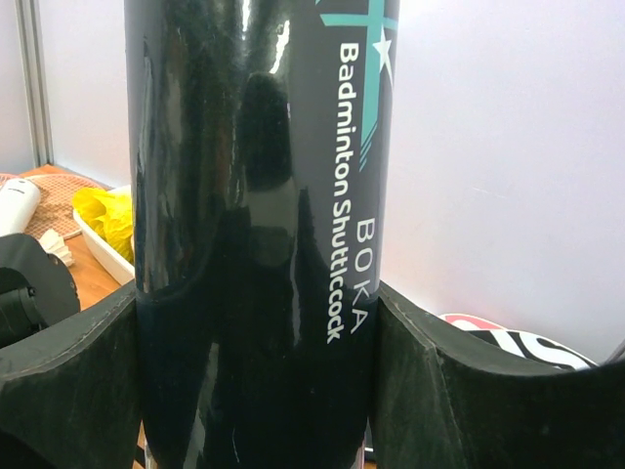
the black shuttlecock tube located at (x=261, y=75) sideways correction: Right by 0.7 cm
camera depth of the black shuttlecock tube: 7.9 cm
